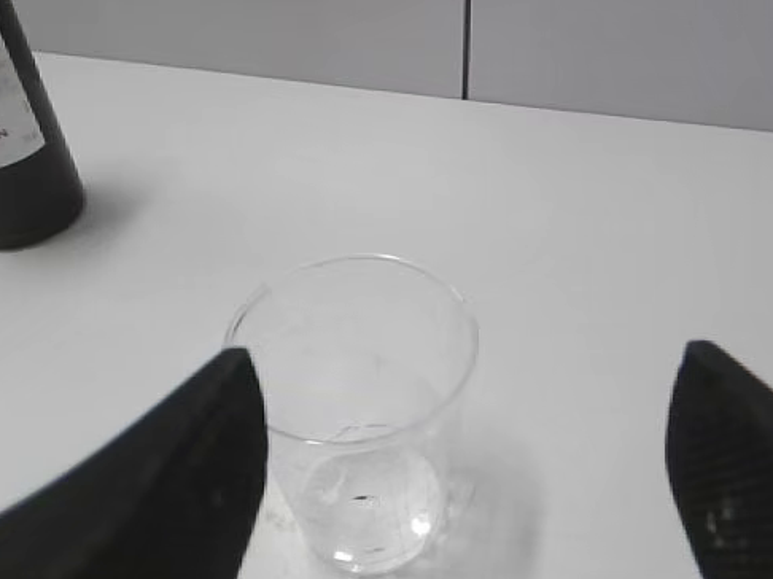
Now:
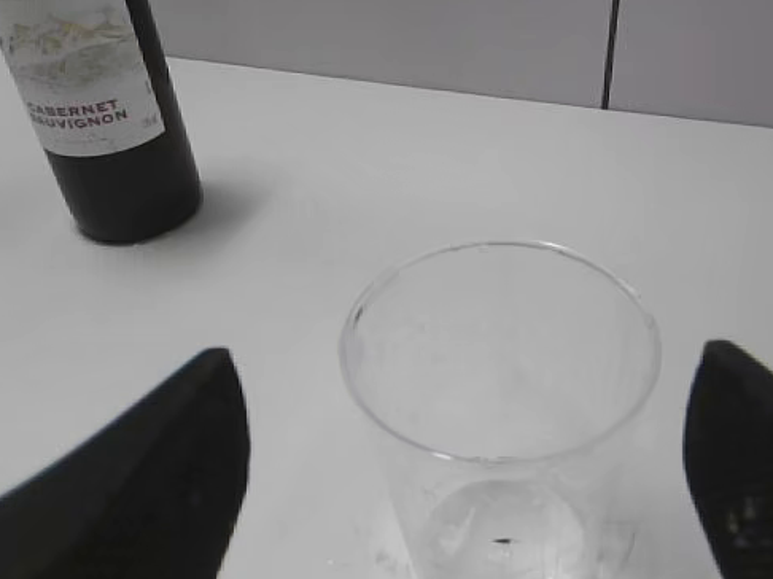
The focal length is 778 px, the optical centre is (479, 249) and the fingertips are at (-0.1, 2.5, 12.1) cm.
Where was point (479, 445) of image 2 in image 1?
[350, 414]
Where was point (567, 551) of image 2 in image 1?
[416, 499]
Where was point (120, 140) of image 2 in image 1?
[2, 156]
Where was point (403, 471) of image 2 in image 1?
[281, 454]
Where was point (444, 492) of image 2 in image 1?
[315, 466]
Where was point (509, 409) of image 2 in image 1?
[374, 382]
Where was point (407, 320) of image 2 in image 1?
[281, 323]
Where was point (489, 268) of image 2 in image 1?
[348, 279]
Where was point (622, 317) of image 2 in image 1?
[450, 317]
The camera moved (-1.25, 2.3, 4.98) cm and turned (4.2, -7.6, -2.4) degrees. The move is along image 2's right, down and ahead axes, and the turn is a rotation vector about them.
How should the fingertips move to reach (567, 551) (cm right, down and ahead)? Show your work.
Match in image 1: (416, 499)
Lens distortion: small
Corrected for the turn = (416, 499) rotated by (-4.2, 7.6, 2.4) degrees = (507, 562)
Parallax in x = 507 - 567 = -60 px
Pixels from centre = 507 - 479 = 28 px
Depth = (focal length * move right - pixels from centre * move ahead) / parallax = (778 * (-1.25) - 28 * 4.98) / (-60) = (-972.5 - 139.44) / (-60) = -1111.94 / (-60) = 18.5 cm
Right of the camera = (x - centre x) * depth / focal length = (567 - 479) * 18.5 / 778 = 2.1 cm
Down from the camera = (y - centre y) * depth / focal length = (551 - 249) * 18.5 / 778 = 7.2 cm
Offset = (right, down, depth) - fingertips = (2.1, 7.2, 18.5) - (-0.1, 2.5, 12.1) = (2.2, 4.7, 6.4) cm
Between the fingers? no
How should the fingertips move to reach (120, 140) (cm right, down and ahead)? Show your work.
Match in image 1: (2, 156)
Lens distortion: small
Corrected for the turn = (2, 156) rotated by (-4.2, 7.6, 2.4) degrees = (139, 201)
Parallax in y = 201 - 140 = 61 px
Pixels from centre = 201 - 249 = -48 px
Depth = (focal length * move down - pixels from centre * move ahead) / parallax = (778 * 2.3 - (-48) * 4.98) / 61 = (1789.4 - (-239.04)) / 61 = 2028.44 / 61 = 33.3 cm
Right of the camera ≈ -15.2 cm
Down from the camera ≈ -4.6 cm
Offset = (right, down, depth) - fingertips = (-15.2, -4.6, 33.3) - (-0.1, 2.5, 12.1) = (-15.1, -7.1, 21.2) cm
Between the fingers? no
